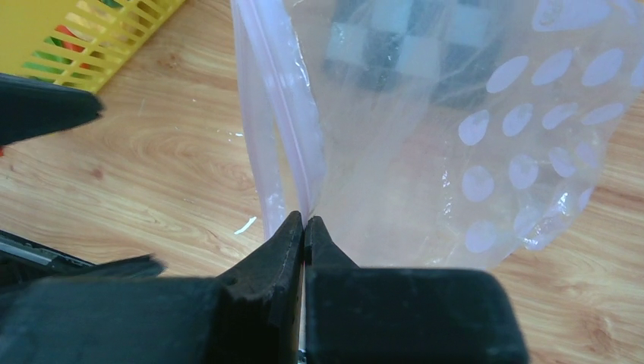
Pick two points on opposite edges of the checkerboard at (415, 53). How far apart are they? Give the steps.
Real size ~ 16.0 cm
Opposite edges: (326, 53), (497, 53)
Size in the image = 497 - 326 = 171 px
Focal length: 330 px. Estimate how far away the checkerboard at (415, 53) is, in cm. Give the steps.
Depth = focal length * real size / size in the image = 330 * 16.0 / 171 = 30.9 cm
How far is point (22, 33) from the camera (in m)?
0.268
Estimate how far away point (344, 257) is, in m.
0.094
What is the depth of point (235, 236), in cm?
38.4
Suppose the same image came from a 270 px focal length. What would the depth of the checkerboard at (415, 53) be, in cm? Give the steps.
Depth = focal length * real size / size in the image = 270 * 16.0 / 171 = 25.3 cm
